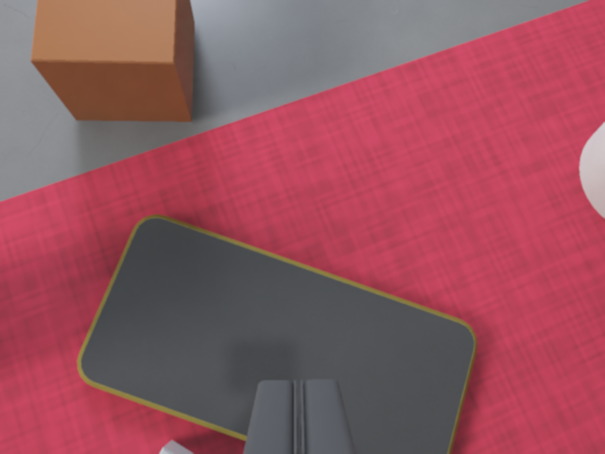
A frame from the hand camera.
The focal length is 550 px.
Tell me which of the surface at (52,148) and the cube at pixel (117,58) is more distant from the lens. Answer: The surface at (52,148) sits farther back.
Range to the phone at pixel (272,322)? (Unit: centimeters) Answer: I'd say 22.5 centimeters.
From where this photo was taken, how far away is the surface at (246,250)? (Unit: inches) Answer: It's roughly 9.1 inches from the lens.
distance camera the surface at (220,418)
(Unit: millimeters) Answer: Looks like 215 millimeters.
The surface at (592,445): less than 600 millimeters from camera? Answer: yes
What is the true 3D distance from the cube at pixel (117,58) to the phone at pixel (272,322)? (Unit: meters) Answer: Approximately 0.117 meters.
